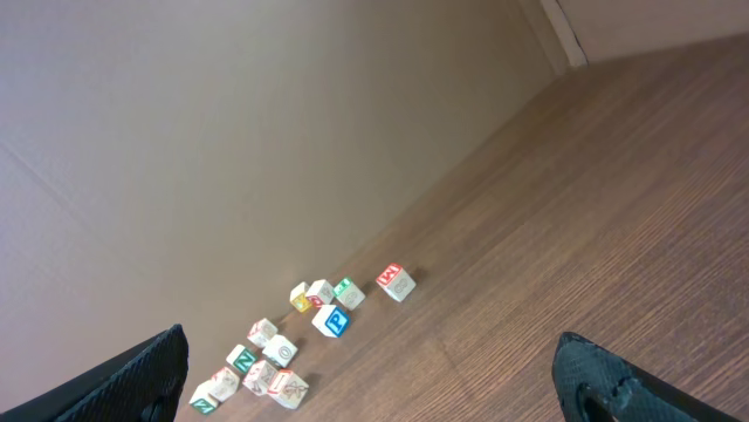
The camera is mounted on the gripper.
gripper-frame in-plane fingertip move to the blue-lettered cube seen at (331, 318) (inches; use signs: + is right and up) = -2.1, -10.2
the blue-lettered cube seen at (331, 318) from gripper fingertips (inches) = 16.2
